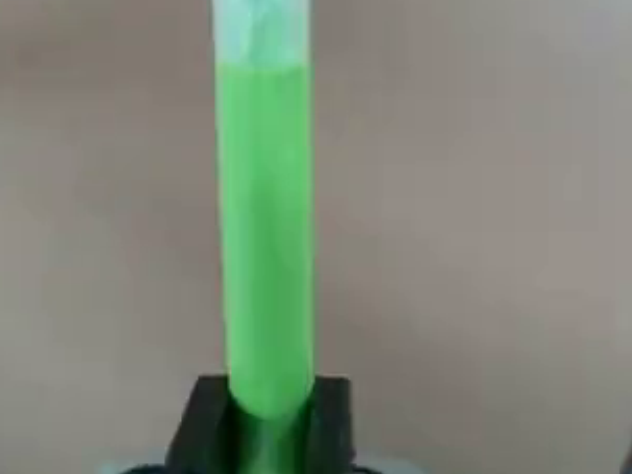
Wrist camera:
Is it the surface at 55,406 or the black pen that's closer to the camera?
Not in this picture.
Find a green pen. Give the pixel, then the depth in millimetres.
263,178, 123 mm
